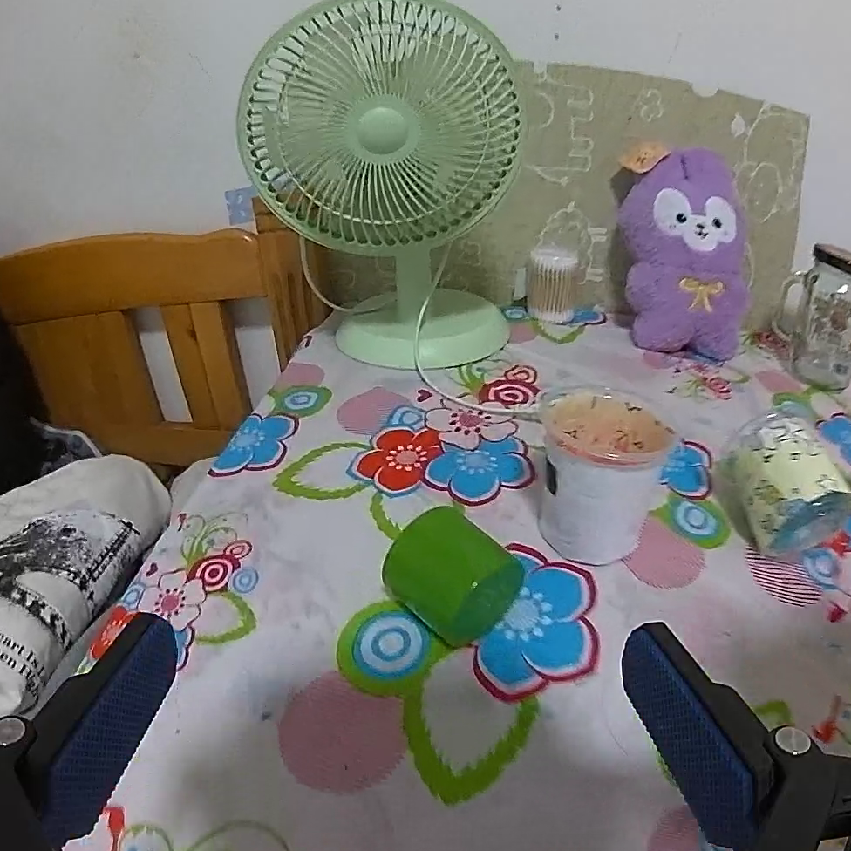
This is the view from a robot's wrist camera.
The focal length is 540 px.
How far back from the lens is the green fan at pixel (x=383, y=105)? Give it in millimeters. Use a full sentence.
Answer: Seen from the camera, the green fan at pixel (x=383, y=105) lies at a depth of 306 mm.
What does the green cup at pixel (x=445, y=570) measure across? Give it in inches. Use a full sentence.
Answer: A grasp on the green cup at pixel (x=445, y=570) requires a jaw opening of about 2.4 in.
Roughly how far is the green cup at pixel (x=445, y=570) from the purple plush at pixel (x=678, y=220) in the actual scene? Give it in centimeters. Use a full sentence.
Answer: The 3D distance between the green cup at pixel (x=445, y=570) and the purple plush at pixel (x=678, y=220) comes to 42.7 cm.
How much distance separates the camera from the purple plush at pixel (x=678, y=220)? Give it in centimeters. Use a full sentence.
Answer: In camera coordinates, the purple plush at pixel (x=678, y=220) has a depth of 42.7 cm.
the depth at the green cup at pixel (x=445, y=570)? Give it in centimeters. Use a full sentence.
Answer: The green cup at pixel (x=445, y=570) appears at a camera distance of 22.9 cm.
